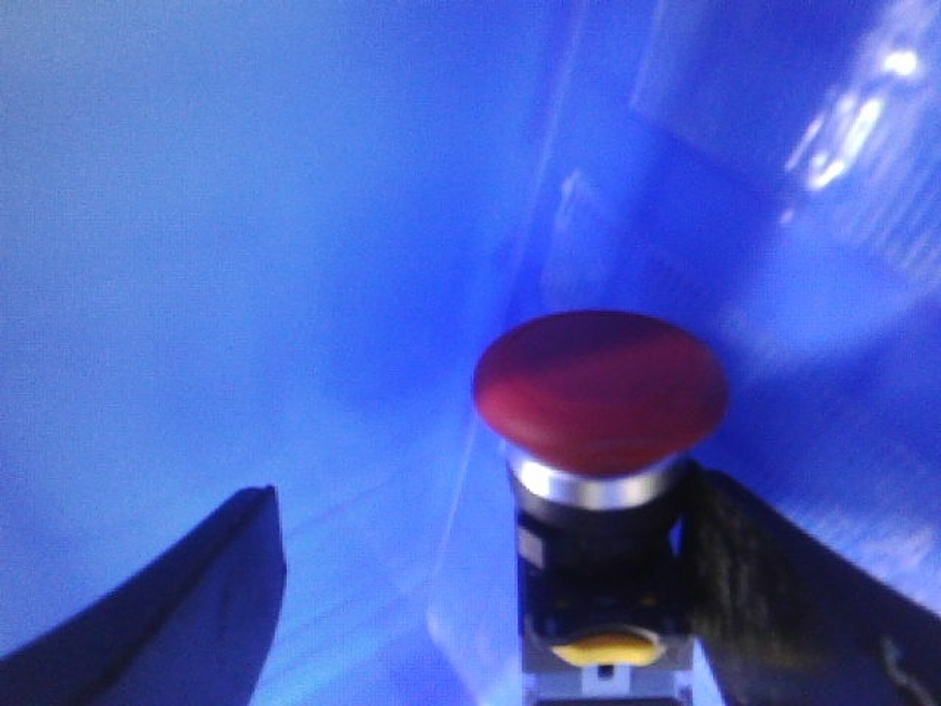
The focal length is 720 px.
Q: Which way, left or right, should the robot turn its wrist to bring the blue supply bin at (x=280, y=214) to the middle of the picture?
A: left
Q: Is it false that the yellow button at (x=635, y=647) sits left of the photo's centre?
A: yes
